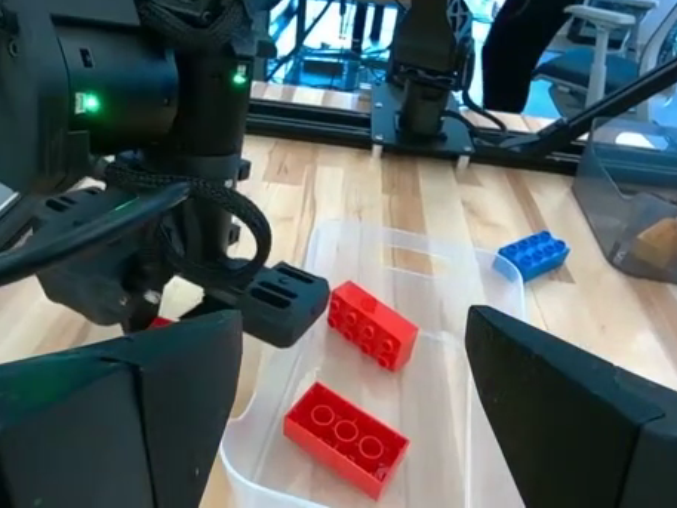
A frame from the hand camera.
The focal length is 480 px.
(1) If the blue block at (537, 254) and the red block at (339, 434) traded places in a tray, with the blue block at (537, 254) moving to where the red block at (339, 434) is, which way in the image would the blue block at (537, 254) move, right or left?
Solution: left
(2) Counting sideways only, which of the blue block at (537, 254) or the red block at (339, 434) sits farther from the left side of the frame?
Solution: the blue block
(3) Would the lens need a longer focus distance for the blue block at (537, 254) than for the red block at (339, 434)?
Solution: yes
